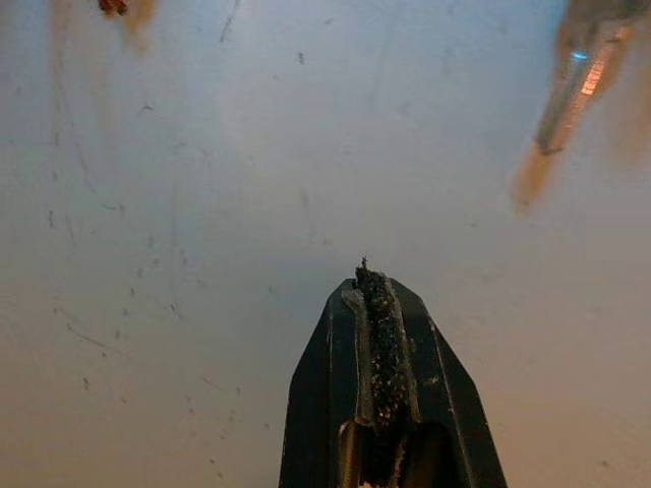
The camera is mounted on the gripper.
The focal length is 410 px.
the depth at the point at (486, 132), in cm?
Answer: About 10.9cm from the camera.
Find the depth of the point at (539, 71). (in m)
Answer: That's 0.101m.
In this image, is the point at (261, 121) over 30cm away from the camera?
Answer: no
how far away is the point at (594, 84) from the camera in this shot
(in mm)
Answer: 99mm or so.
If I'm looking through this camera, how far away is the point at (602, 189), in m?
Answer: The point at (602, 189) sits about 0.105m away.
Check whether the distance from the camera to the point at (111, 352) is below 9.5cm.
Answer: no
